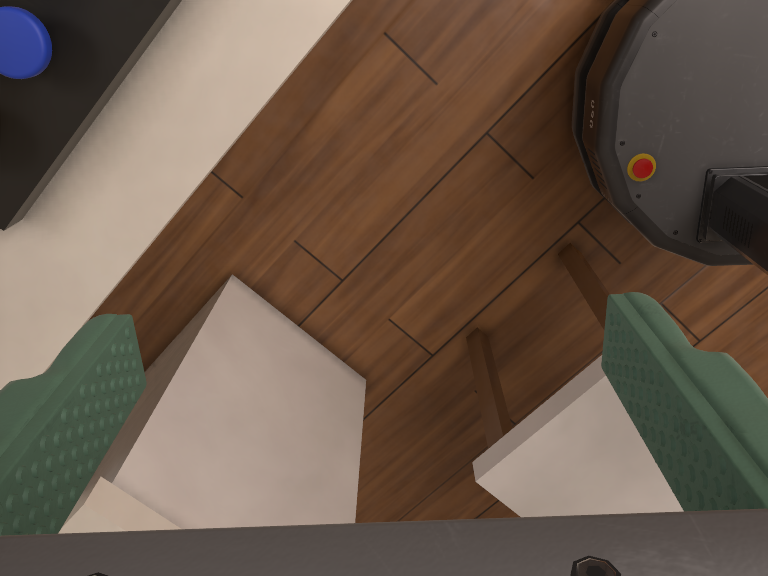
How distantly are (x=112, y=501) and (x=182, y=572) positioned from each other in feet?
2.794

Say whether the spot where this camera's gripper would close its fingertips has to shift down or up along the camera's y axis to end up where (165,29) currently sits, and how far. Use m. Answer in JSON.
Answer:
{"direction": "up", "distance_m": 0.246}

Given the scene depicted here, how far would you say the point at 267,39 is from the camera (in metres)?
0.615

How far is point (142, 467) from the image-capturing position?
0.929m

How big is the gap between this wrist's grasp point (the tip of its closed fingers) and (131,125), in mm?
565

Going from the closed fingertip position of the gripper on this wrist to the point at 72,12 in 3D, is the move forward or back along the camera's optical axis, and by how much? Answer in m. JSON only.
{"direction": "forward", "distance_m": 0.413}

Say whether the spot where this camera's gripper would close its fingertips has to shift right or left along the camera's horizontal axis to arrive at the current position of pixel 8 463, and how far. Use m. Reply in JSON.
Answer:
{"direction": "left", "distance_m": 0.057}

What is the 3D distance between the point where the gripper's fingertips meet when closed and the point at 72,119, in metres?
0.552

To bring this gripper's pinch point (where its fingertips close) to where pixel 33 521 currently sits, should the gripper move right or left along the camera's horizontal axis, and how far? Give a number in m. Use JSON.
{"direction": "left", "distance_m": 0.055}

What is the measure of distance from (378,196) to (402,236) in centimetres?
10.3

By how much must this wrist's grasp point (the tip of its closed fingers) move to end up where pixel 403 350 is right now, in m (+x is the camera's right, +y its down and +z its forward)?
(0.049, 0.133, 1.420)

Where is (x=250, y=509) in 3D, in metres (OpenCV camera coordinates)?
(-0.200, 0.333, 1.022)

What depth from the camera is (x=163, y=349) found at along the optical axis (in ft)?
5.227

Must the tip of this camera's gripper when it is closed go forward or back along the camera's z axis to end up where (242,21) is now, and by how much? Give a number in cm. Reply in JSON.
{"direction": "forward", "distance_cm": 44.6}

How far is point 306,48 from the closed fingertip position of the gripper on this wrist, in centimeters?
51.4

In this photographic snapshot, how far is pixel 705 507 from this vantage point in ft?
0.365

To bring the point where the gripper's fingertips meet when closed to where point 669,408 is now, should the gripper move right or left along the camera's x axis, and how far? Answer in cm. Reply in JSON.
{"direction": "right", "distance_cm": 5.5}

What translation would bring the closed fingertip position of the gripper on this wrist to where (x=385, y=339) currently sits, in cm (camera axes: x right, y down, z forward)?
(0.7, 10.6, 140.9)

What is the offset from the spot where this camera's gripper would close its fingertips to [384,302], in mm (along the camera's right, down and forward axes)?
(4, 20, 1371)

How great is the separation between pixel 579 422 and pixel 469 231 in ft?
1.756
